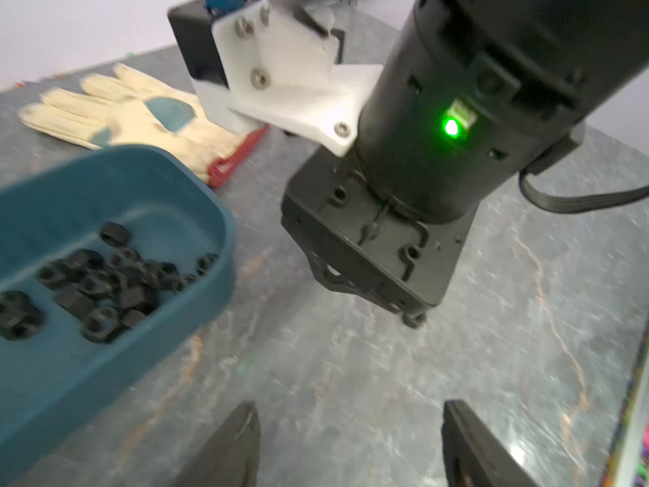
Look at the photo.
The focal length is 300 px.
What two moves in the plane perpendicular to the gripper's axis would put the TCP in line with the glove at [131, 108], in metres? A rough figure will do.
To center the glove at [131, 108] on the tool axis, the gripper moves 0.25 m to the left and 0.06 m up.
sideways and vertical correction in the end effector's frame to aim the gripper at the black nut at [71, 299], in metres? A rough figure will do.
In the gripper's frame, pointing the fingers straight at the black nut at [71, 299] calls for a shift of 0.20 m to the left and 0.05 m down.
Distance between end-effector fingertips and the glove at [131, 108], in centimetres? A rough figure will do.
41 cm away.
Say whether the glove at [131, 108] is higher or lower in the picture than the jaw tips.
In the picture, the glove at [131, 108] appears higher than the jaw tips.
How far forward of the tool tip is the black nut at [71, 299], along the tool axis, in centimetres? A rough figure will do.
12 cm along the approach axis.
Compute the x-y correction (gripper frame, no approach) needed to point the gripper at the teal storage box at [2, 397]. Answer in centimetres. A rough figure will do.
To line the gripper up with the teal storage box at [2, 397] in its own frame, it should move 23 cm to the left and 9 cm down.
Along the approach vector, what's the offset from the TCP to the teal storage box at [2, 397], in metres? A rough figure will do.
About 0.07 m.
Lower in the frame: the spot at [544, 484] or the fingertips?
In the frame, the spot at [544, 484] appears lower than the fingertips.
